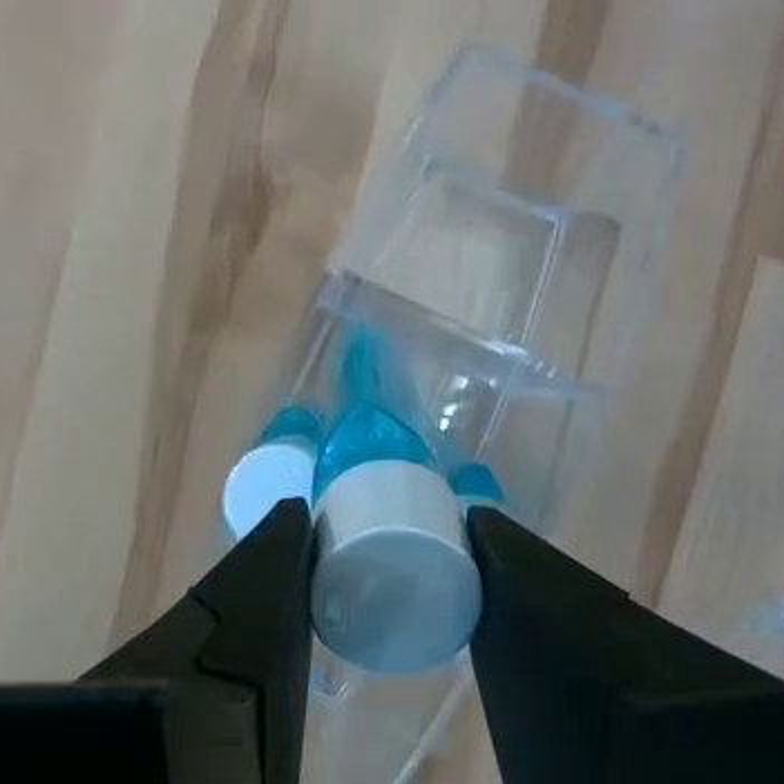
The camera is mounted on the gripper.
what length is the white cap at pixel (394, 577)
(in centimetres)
around 2.9 centimeters
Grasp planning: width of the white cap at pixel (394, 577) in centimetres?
around 1.9 centimeters
